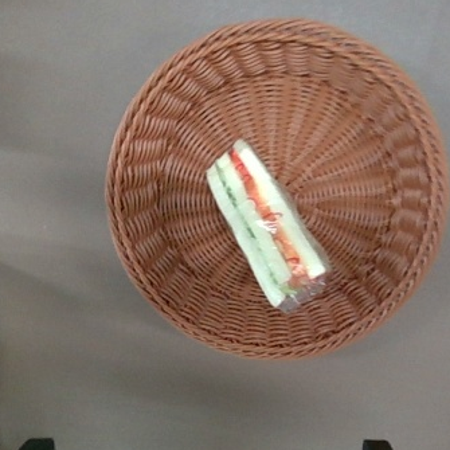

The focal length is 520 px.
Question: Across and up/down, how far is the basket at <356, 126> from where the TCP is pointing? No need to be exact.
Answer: Move the gripper 107 millimeters right and 137 millimeters up.

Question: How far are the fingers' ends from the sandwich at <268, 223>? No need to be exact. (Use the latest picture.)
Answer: I'd put it at 267 millimeters.

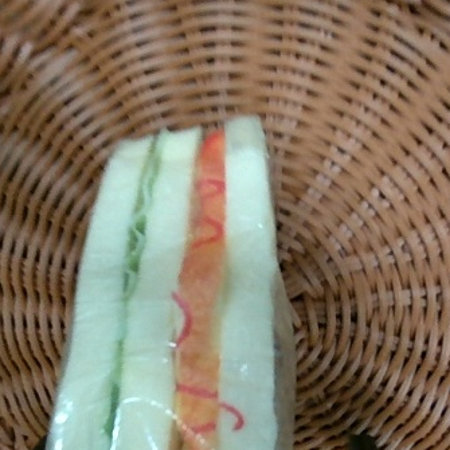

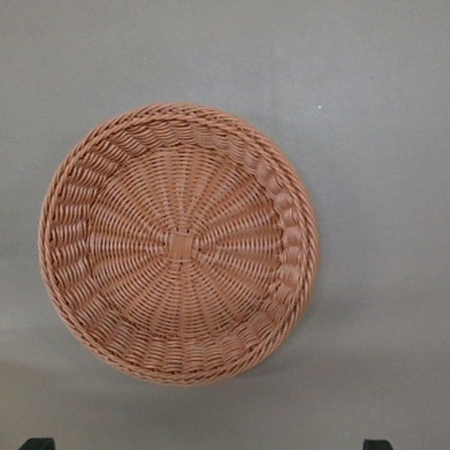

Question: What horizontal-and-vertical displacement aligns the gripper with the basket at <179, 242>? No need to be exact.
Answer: The offset is 66 millimeters left and 25 millimeters up.

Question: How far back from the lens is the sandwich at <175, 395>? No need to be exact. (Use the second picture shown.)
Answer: 107 millimeters from the camera.

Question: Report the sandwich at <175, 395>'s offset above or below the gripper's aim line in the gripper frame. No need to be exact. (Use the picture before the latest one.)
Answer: Approximately 38 millimeters up.

